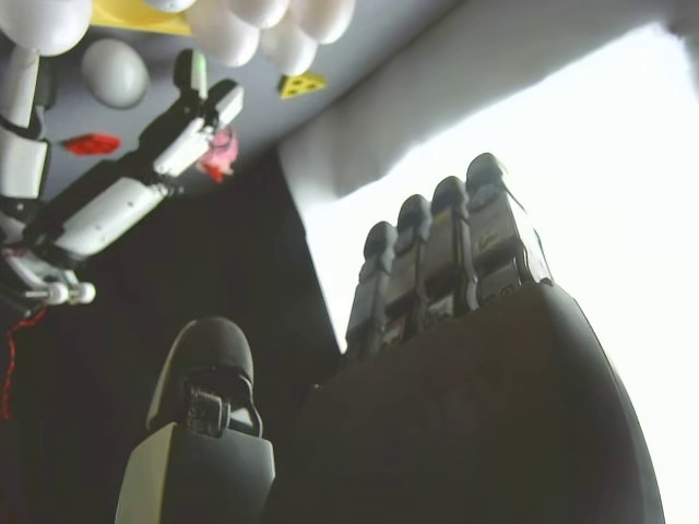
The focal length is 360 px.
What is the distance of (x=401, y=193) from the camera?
41.4cm
